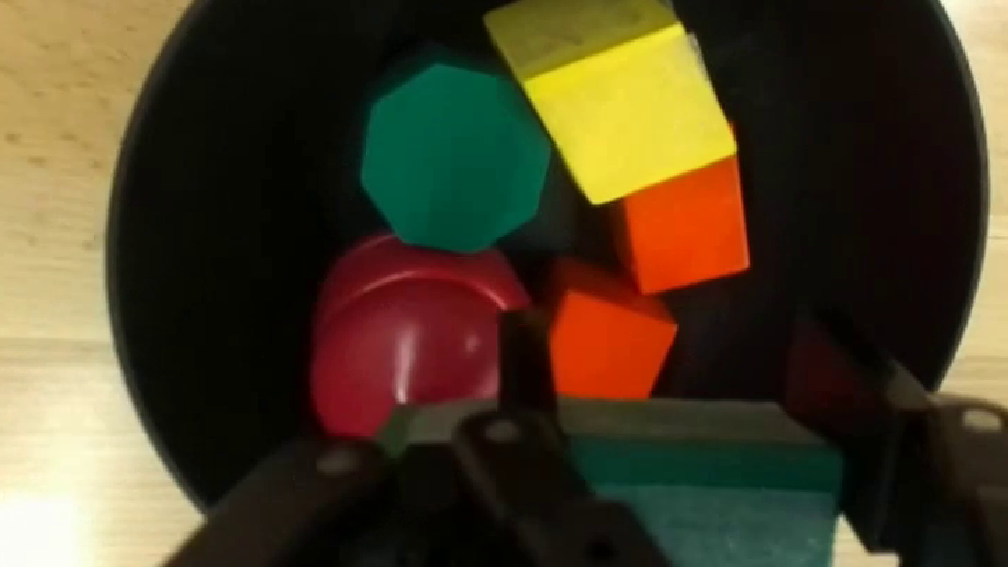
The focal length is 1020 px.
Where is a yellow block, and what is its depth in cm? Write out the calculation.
Position in the image: (595, 46)
Opposite edges: (537, 114), (694, 48)
Span in the image = √((694 - 537)² + (114 - 48)²) = 170 px
Actual span ≈ 3.3 cm
Distance from the camera = focal length × actual span / span in the image = 1020 × 3.3 / 170 = 19.8 cm
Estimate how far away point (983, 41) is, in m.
0.26
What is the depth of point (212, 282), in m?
0.21
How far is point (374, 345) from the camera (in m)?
0.21
